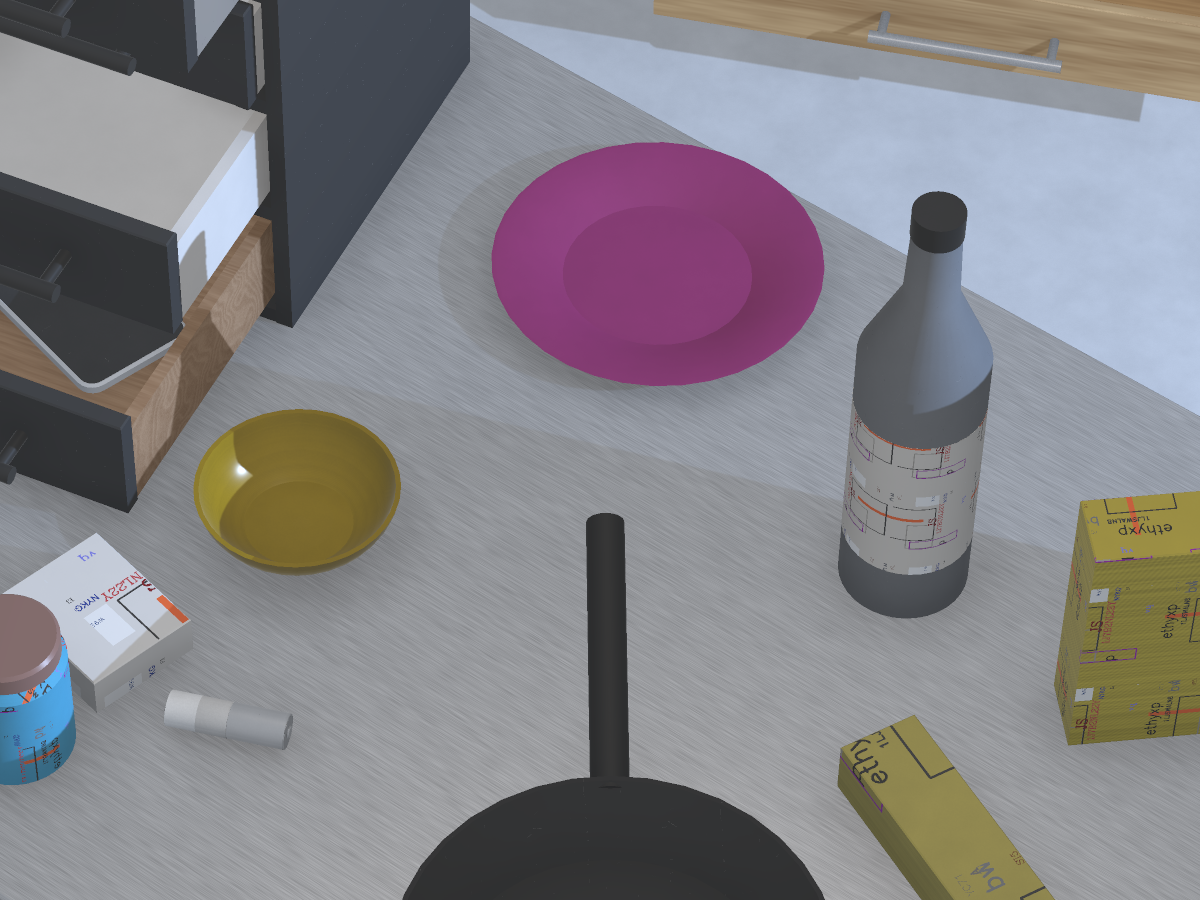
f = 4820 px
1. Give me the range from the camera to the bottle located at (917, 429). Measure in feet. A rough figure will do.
9
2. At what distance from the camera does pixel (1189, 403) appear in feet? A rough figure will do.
13
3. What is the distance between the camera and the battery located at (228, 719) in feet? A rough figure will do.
9
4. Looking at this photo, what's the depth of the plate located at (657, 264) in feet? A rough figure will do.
10
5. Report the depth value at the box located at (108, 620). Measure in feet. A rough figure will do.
9
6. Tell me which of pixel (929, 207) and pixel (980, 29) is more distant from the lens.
pixel (980, 29)
